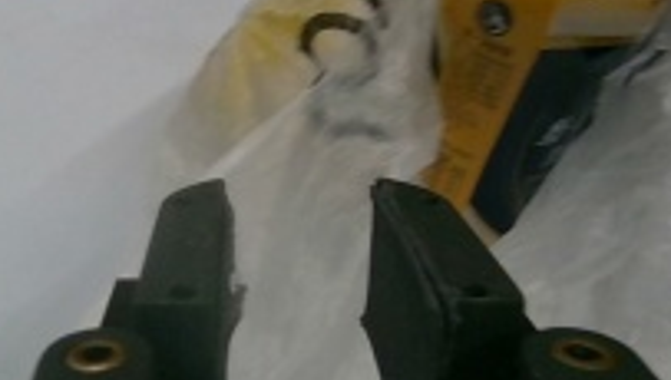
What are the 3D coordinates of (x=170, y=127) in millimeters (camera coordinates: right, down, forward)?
(-75, -28, 315)

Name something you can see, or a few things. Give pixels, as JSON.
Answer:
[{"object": "plastic bag", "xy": [623, 279]}]

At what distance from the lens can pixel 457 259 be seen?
8.7cm

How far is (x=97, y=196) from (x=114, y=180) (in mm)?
12

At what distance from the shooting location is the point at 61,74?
0.338 meters

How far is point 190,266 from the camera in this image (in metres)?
0.080

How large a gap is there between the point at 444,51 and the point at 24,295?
162 millimetres

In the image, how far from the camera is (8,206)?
0.268 meters

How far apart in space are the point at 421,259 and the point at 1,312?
0.636ft

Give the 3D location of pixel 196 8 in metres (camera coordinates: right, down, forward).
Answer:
(-0.080, -0.104, 0.405)

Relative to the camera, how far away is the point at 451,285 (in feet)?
0.266

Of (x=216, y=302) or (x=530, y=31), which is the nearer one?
(x=216, y=302)

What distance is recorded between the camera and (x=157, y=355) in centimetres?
7.2

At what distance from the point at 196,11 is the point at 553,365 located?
1.198 feet

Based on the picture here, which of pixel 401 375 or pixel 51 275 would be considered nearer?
pixel 401 375

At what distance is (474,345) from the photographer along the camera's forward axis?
7.9 cm

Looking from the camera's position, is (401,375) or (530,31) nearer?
(401,375)

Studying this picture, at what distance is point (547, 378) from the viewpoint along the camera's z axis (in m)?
0.070
